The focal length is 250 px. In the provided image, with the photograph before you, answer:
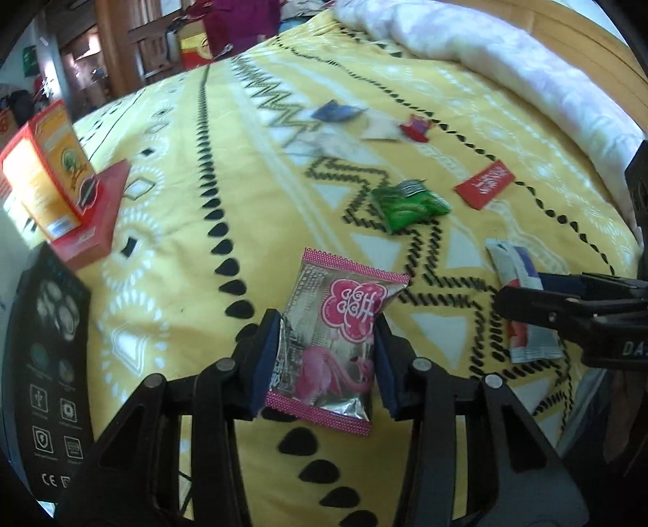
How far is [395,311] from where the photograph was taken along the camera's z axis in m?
0.146

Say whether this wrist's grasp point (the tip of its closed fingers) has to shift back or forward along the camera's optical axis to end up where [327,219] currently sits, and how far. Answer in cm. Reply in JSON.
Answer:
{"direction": "forward", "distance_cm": 6.2}

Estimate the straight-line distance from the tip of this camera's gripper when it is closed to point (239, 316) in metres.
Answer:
0.053

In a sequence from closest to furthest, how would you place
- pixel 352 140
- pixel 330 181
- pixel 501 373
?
1. pixel 501 373
2. pixel 330 181
3. pixel 352 140

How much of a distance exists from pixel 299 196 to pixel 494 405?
0.660 feet

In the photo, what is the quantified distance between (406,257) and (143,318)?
195 mm

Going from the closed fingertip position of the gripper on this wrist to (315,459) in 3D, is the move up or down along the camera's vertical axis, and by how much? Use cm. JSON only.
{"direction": "down", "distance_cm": 6.5}

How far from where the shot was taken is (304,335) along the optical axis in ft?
0.343

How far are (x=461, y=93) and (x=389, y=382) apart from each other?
0.542 metres

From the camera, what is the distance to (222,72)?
0.565 meters

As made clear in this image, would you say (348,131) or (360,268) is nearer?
(360,268)

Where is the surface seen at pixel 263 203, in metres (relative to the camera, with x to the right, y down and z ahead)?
(-0.049, -0.047, 0.207)

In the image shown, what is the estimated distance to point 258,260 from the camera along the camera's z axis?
0.172m

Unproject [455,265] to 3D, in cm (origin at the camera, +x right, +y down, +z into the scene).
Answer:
(10.0, 0.5, 16.2)

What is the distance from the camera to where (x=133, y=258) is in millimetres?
171

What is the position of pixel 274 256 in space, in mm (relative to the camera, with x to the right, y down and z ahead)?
(-31, -1, 174)

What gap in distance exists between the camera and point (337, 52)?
23.65 inches

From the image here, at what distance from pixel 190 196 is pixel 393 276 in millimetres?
205

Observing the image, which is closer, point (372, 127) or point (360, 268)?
point (360, 268)

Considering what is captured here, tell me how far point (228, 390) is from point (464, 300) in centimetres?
14.9

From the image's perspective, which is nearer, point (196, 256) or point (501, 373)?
point (501, 373)

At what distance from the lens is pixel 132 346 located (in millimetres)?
129

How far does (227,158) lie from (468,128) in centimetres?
35.5

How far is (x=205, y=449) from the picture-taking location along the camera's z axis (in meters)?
0.042

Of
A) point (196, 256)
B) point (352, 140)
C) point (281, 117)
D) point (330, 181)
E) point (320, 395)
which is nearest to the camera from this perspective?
point (320, 395)

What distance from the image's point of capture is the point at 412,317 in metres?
0.143

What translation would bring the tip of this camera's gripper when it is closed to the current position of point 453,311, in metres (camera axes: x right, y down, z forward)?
(0.087, -0.001, 0.011)
